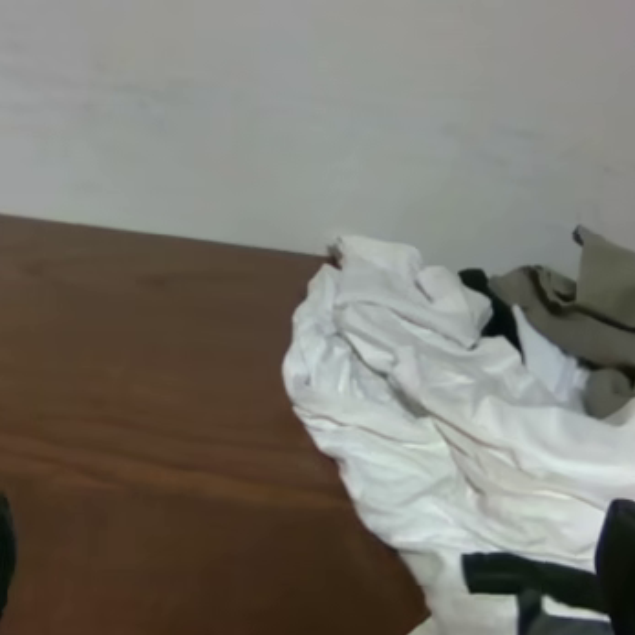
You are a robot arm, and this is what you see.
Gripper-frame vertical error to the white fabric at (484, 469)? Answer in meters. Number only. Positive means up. -0.131
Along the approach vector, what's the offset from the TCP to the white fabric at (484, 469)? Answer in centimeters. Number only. 18.8
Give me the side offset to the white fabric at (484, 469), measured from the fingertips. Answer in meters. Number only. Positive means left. -0.095
